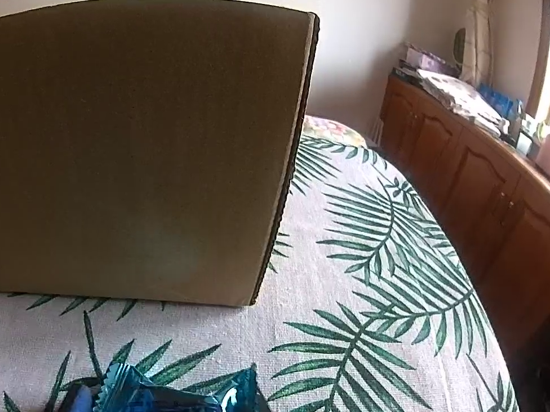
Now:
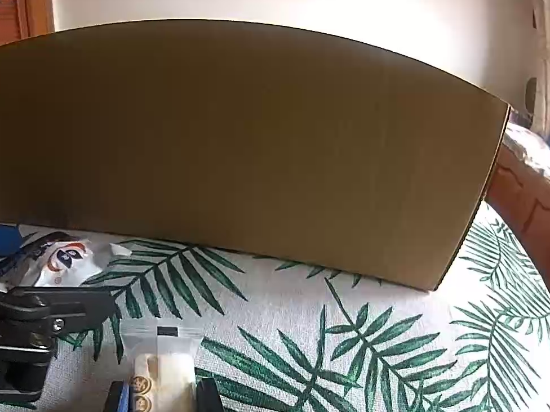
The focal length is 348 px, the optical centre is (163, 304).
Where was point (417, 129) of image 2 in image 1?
[126, 102]
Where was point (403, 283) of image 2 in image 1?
[199, 302]
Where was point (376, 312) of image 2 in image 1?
[143, 352]
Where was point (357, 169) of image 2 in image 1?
[60, 183]
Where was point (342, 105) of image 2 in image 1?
[7, 111]
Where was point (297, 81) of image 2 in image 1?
out of view
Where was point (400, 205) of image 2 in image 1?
[142, 213]
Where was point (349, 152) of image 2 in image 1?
[41, 165]
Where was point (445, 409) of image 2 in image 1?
out of view
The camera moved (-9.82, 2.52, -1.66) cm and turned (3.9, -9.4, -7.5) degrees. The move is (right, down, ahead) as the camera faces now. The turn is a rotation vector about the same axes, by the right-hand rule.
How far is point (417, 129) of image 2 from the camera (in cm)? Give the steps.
Same point in image 1: (126, 102)
Lens distortion: too large to triangulate
Depth by eye ≈ 10.4 cm
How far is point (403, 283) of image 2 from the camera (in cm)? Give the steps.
Same point in image 1: (199, 302)
Lens distortion: too large to triangulate
Depth by eye ≈ 16.4 cm
